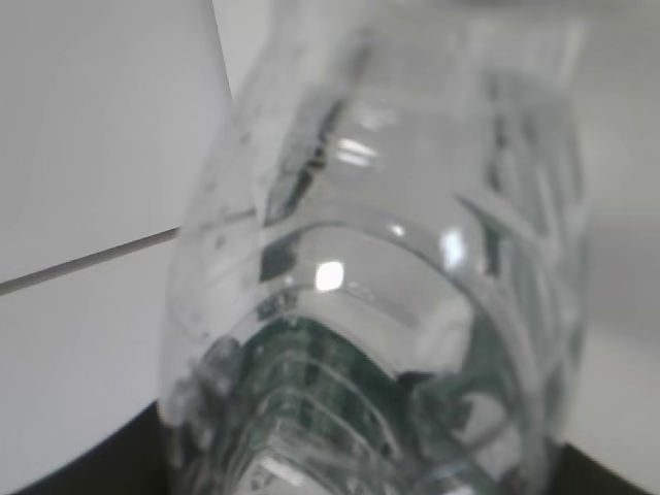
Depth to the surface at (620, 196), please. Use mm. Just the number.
195
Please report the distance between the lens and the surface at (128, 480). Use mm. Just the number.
67
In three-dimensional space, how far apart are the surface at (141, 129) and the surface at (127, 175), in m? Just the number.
0.035
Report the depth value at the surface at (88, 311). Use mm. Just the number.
368
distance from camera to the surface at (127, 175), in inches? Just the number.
14.5
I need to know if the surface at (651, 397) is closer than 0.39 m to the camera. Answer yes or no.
yes
